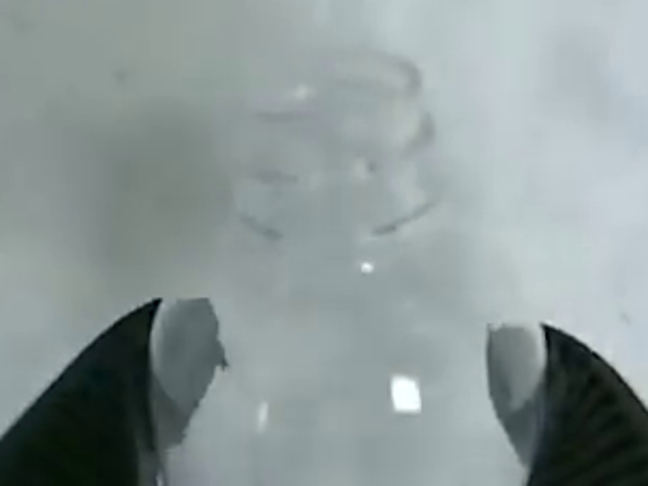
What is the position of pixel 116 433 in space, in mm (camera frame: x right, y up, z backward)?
(-23, -21, -108)

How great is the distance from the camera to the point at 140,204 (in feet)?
0.453

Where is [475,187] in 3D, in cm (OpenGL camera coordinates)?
(2.2, 0.8, -13.6)

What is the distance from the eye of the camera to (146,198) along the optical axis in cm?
13.8

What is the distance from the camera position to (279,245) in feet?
0.442

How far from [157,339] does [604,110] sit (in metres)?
0.068

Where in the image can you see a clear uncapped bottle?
(334, 155)

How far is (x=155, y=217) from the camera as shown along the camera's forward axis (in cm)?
13.8

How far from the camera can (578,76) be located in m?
0.132

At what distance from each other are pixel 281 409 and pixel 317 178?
0.110ft

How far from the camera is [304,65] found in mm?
132

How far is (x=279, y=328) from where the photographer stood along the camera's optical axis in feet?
0.447

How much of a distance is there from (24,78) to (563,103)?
0.074 meters

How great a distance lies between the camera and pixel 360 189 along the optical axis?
13.4cm

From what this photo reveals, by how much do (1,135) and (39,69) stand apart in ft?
0.036
